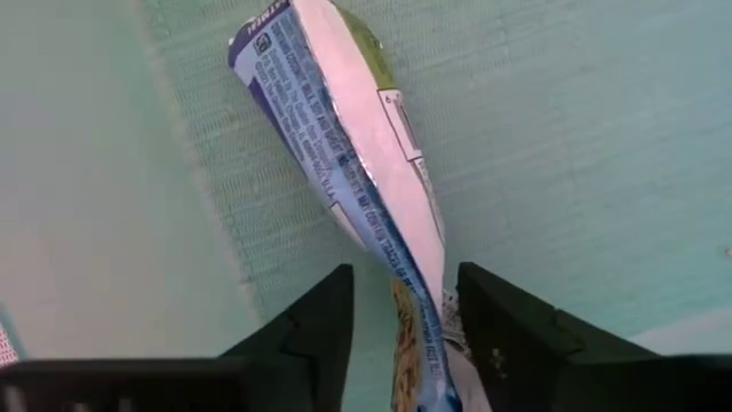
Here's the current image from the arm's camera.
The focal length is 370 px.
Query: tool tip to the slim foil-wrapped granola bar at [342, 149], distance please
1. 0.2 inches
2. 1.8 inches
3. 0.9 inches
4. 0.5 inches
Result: 2.
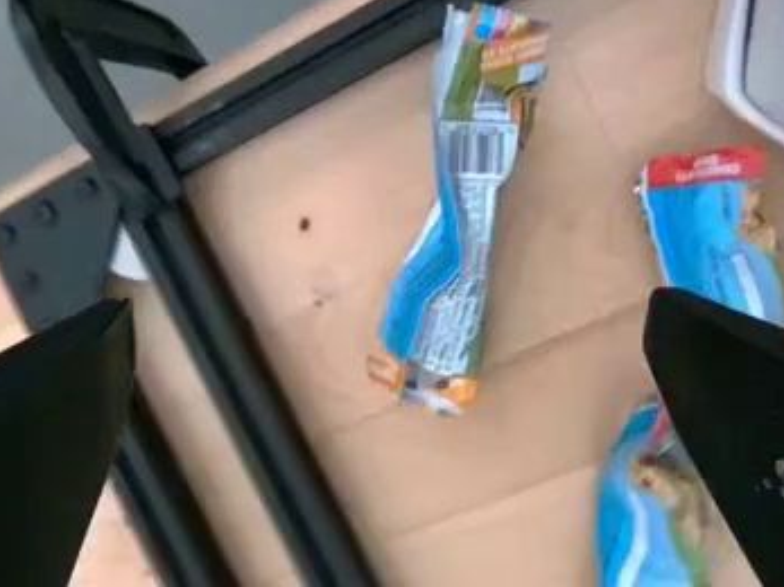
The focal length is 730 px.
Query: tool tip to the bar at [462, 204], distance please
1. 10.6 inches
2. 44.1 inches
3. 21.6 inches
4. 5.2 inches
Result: 4.
